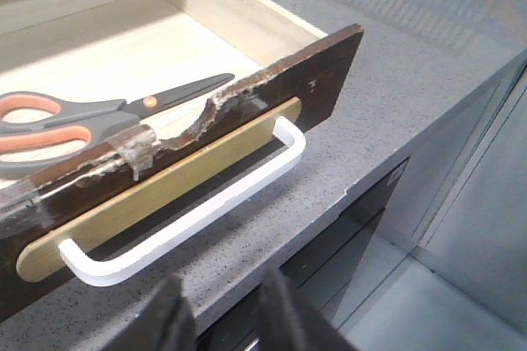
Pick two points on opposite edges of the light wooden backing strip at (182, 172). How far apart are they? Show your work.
Real size ≈ 19.6 cm
Edge pixels: (17, 272), (300, 103)
Size in pixels = √((300 − 17)² + (272 − 103)²) = 330 px
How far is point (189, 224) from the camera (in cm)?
23.5
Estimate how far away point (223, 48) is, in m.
0.394
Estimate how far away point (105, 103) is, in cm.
32.3
